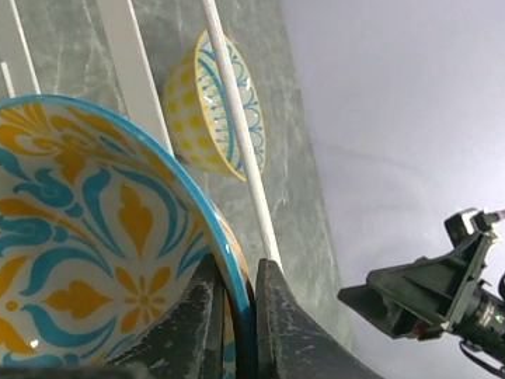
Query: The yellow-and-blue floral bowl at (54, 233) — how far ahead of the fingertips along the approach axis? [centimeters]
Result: 1.8 cm
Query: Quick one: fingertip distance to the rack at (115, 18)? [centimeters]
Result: 11.4 cm
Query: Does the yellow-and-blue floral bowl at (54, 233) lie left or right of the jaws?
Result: left
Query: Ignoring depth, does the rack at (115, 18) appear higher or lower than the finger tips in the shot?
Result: higher
